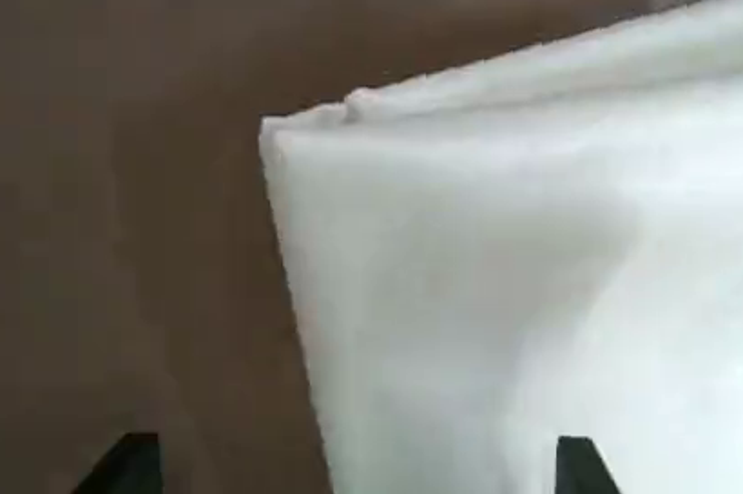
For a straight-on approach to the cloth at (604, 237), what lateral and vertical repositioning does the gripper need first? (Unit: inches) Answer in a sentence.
The horizontal and vertical correction to target the cloth is 2.2 inches right and 1.8 inches up.
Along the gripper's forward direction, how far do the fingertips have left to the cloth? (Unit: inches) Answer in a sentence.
The axial distance from the jaws to the cloth is 0.4 inches.
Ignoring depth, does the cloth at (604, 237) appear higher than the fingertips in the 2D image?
Yes.
